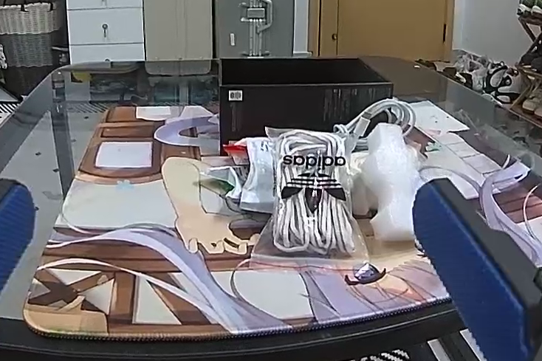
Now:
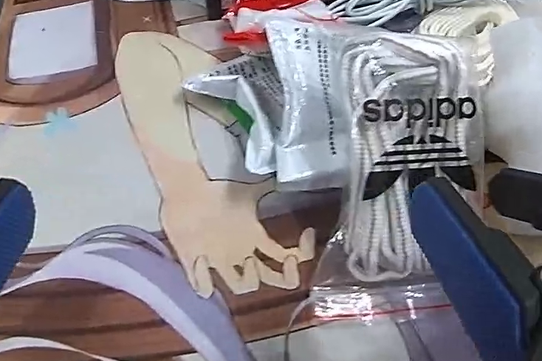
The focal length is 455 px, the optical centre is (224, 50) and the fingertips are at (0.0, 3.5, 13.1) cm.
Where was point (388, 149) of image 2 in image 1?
[294, 177]
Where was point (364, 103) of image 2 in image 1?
[284, 157]
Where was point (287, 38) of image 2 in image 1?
[257, 145]
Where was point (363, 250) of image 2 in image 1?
[280, 230]
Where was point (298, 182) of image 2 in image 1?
[251, 204]
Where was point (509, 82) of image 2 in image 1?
[373, 155]
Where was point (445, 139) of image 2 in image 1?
[327, 175]
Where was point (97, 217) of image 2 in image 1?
[138, 219]
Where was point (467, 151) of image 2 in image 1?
[340, 182]
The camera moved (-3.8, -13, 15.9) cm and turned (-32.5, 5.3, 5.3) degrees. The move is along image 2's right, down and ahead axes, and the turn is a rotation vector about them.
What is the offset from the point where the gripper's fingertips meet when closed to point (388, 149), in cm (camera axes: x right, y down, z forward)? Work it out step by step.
Same point in image 1: (294, 177)
Lens distortion: large, but it mostly cancels out here
With the camera's turn undone = (294, 177) rotated by (32.5, -5.3, -5.3) degrees = (250, -93)
Parallax in y = -93 - 149 = -242 px
Pixels from centre = -93 - 50 = -143 px
Depth = (focal length * move down - pixels from centre * move ahead) / parallax = (455 * (-13) - (-143) * 15.9) / (-242) = (-5915 - (-2273.7)) / (-242) = -3641.3 / (-242) = 15.0 cm
Right of the camera ~ 5.8 cm
Down from the camera ~ 3.5 cm
Offset = (right, down, depth) - fingertips = (5.8, 3.5, 15.0) - (0.0, 3.5, 13.1) = (5.8, 0.0, 1.9) cm
Is that point where the fingertips would close? no
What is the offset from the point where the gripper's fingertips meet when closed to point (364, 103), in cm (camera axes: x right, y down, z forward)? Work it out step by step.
Same point in image 1: (284, 157)
Lens distortion: small
With the camera's turn undone = (284, 157) rotated by (32.5, -5.3, -5.3) degrees = (239, -113)
Parallax in y = -113 - 103 = -216 px
Pixels from centre = -113 - 50 = -163 px
Depth = (focal length * move down - pixels from centre * move ahead) / parallax = (455 * (-13) - (-163) * 15.9) / (-216) = (-5915 - (-2591.7)) / (-216) = -3323.3 / (-216) = 15.4 cm
Right of the camera ~ 4.9 cm
Down from the camera ~ 1.9 cm
Offset = (right, down, depth) - fingertips = (4.9, 1.9, 15.4) - (0.0, 3.5, 13.1) = (4.9, -1.6, 2.3) cm
Is that point where the fingertips would close? no
